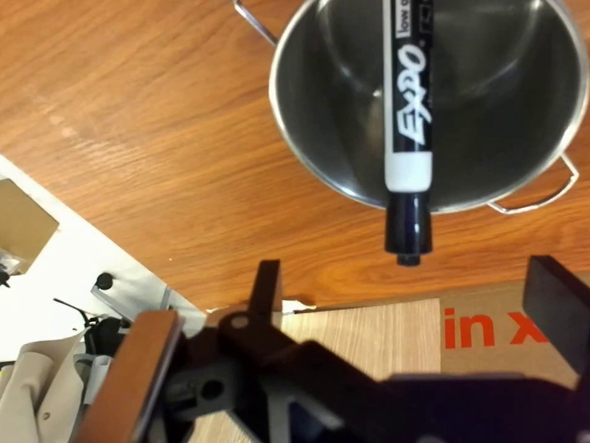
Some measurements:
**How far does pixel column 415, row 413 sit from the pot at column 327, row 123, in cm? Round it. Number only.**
14

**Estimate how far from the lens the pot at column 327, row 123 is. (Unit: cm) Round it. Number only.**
19

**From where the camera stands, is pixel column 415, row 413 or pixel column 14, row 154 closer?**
pixel column 415, row 413

